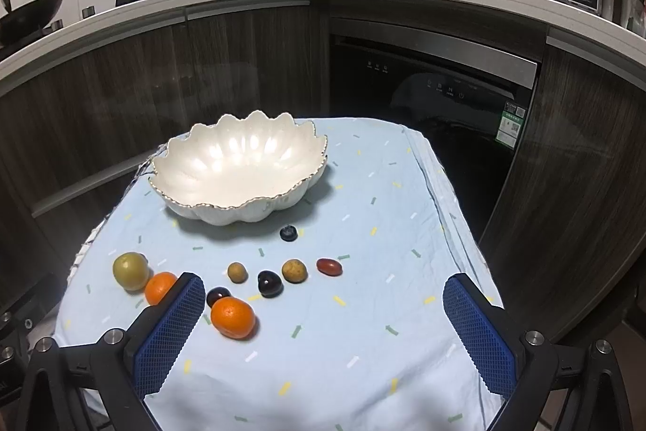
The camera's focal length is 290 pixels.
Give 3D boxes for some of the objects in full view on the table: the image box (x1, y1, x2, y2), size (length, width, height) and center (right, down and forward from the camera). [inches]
blueberry: [258, 270, 283, 298]; [1.0, 0.9, 0.8]; [-2.3, 3.1, 12.2] in

